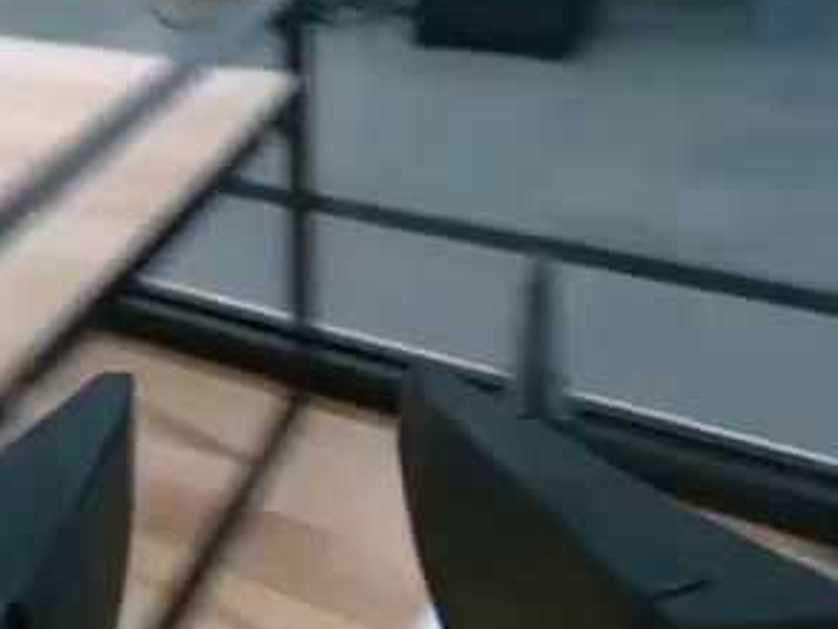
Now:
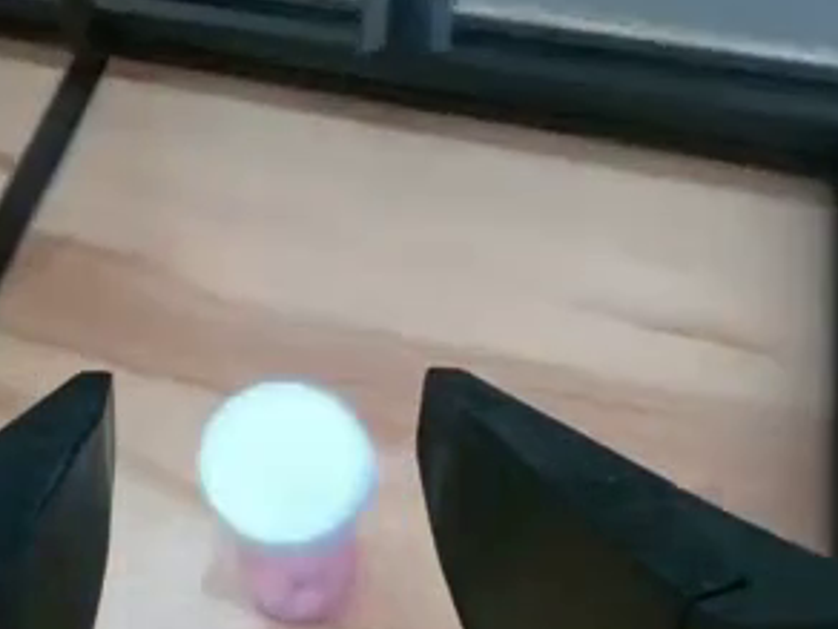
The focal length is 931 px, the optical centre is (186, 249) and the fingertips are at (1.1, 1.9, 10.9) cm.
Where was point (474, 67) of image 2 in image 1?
[581, 433]
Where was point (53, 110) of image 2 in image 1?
[274, 426]
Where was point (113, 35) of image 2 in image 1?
[321, 380]
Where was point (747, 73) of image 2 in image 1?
[778, 463]
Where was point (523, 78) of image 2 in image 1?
[614, 445]
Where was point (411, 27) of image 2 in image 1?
[540, 403]
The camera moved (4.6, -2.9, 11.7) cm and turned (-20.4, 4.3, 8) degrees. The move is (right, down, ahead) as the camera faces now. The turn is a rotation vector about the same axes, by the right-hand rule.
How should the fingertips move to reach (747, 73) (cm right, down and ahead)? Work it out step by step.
In image 1: (778, 463)
Lens distortion: small
Without the rotation = (778, 463) rotated by (20.4, -4.3, -8) degrees = (683, 50)
Shift in x = 683 - 747 = -64 px
Pixels from centre = 683 - 186 = 497 px
Depth = (focal length * move right - pixels from centre * move ahead) / shift = (931 * 4.6 - 497 * 11.7) / (-64) = (4282.6 - 5814.9) / (-64) = -1532.3 / (-64) = 23.9 cm
Right of the camera ≈ 14.6 cm
Down from the camera ≈ -4.6 cm
Offset = (right, down, depth) - fingertips = (14.6, -4.6, 23.9) - (1.1, 1.9, 10.9) = (13.5, -6.5, 13.0) cm
Between the fingers? no
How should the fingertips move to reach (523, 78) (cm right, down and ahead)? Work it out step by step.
In image 1: (614, 445)
Lens distortion: small, but the point shifts too little to triangulate reliably
Depth ≈ 24.2 cm
Right of the camera = (x - centre x) * depth / focal length = (523 - 186) * 24.2 / 931 = 8.8 cm
Down from the camera = (y - centre y) * depth / focal length = (78 - 249) * 24.2 / 931 = -4.4 cm
Offset = (right, down, depth) - fingertips = (8.8, -4.4, 24.2) - (1.1, 1.9, 10.9) = (7.7, -6.3, 13.3) cm
Between the fingers? no
